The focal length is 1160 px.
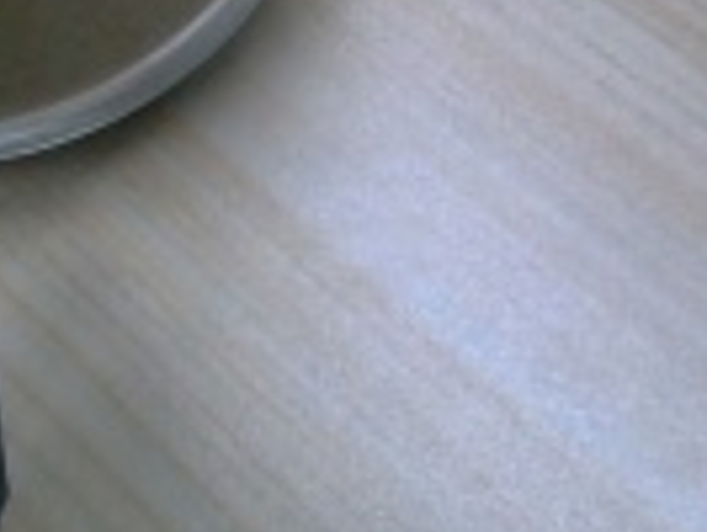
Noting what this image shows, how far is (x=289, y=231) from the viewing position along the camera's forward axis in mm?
150

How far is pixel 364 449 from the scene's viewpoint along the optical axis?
0.137 meters

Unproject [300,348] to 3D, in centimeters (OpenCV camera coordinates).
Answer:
(-0.6, 1.0, 14.3)

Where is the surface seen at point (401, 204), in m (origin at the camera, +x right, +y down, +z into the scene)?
(0.006, -0.008, 0.149)

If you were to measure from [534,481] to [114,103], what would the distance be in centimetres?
7.1

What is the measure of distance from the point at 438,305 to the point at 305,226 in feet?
0.067

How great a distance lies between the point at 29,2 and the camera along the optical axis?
0.134m

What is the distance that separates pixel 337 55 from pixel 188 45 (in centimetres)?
2.1

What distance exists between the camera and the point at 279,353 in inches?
5.62

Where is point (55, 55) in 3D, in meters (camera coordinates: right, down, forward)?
(-0.036, -0.026, 0.142)

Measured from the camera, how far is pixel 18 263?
152mm

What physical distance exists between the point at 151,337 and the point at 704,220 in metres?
0.071

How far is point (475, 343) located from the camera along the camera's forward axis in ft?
0.461

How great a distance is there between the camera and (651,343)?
0.138 m

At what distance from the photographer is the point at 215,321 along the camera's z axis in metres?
0.145

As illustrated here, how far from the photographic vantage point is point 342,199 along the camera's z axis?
15.1 centimetres

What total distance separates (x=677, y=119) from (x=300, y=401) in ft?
0.203

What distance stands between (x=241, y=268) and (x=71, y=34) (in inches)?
1.38
